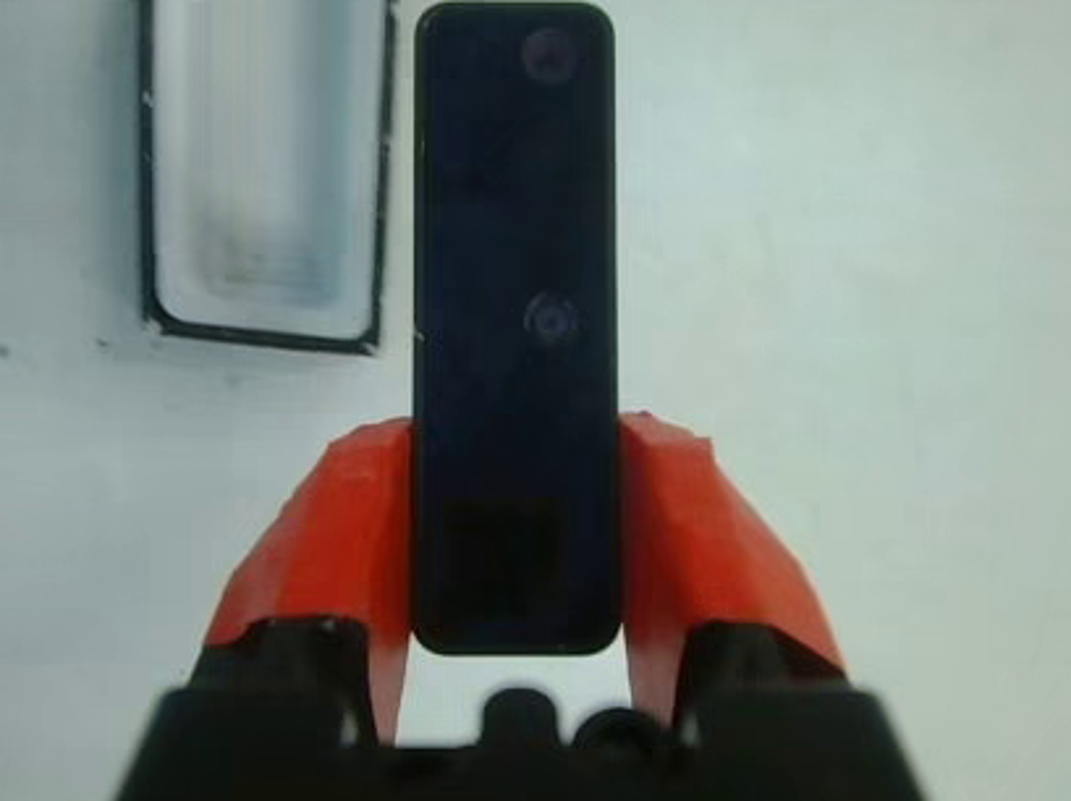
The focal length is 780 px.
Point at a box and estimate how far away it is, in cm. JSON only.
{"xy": [271, 87], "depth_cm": 17.1}
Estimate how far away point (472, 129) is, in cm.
10.5
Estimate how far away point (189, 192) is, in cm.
15.7
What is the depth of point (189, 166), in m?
0.156
